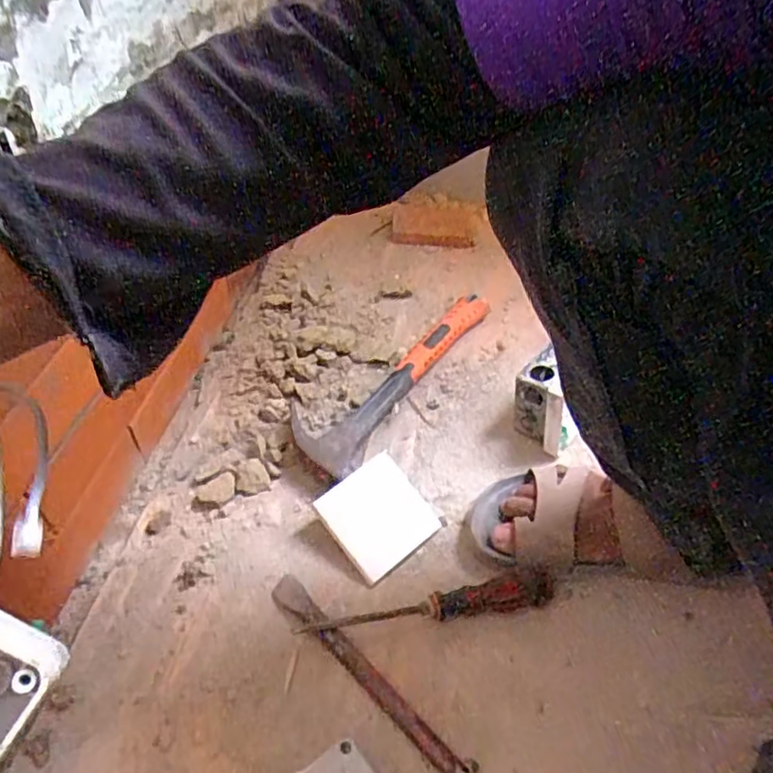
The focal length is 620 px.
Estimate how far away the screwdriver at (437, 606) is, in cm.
51.5
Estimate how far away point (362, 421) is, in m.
0.67
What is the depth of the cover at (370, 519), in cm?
56.9
